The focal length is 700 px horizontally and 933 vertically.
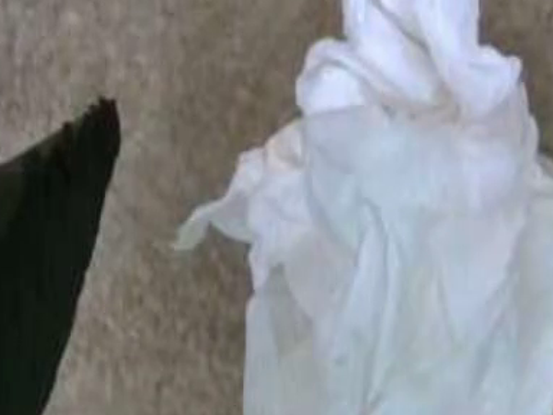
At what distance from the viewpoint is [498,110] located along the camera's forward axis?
0.323 feet

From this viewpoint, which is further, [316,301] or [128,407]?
[128,407]

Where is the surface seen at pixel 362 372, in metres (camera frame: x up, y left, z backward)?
(-0.016, -0.011, -0.093)

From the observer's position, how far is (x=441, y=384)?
9.4 cm

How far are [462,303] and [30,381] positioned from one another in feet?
0.191

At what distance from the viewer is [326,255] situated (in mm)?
101

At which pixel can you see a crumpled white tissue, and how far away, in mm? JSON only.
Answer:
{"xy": [414, 257], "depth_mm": 94}

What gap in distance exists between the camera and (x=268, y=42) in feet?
0.429

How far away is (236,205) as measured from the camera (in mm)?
116

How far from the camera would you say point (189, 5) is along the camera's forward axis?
134 mm

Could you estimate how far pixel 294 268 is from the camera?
0.347 feet

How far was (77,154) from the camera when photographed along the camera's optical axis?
11.5 cm

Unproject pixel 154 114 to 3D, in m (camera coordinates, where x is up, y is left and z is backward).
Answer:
(0.014, 0.024, -0.140)

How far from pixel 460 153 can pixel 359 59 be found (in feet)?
0.065

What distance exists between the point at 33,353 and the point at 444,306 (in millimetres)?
55

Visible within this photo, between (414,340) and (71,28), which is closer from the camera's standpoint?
(414,340)

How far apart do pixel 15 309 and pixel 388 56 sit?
5.8 cm

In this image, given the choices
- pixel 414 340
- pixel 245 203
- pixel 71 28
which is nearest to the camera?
pixel 414 340
